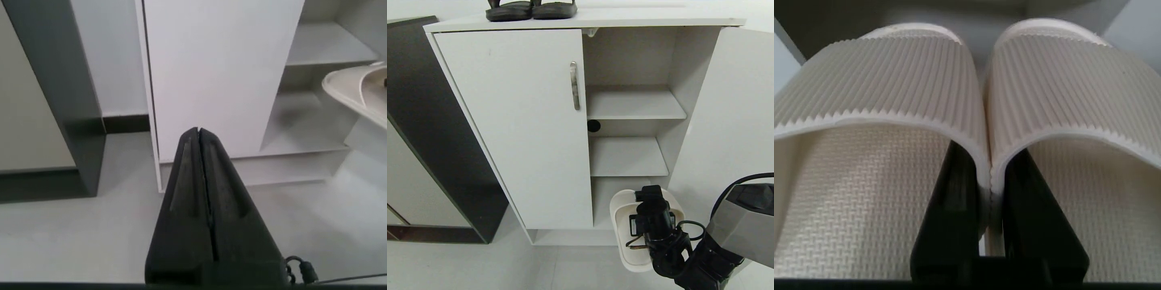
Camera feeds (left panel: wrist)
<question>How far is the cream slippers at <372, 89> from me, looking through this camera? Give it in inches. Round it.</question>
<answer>15 in from the camera.</answer>
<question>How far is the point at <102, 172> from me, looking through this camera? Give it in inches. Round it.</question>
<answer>29 in from the camera.</answer>
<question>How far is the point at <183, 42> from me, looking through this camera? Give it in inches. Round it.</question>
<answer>16 in from the camera.</answer>
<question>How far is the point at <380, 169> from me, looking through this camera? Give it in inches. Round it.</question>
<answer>31 in from the camera.</answer>
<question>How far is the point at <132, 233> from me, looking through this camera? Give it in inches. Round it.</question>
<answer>25 in from the camera.</answer>
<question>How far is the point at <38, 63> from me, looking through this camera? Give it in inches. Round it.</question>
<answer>16 in from the camera.</answer>
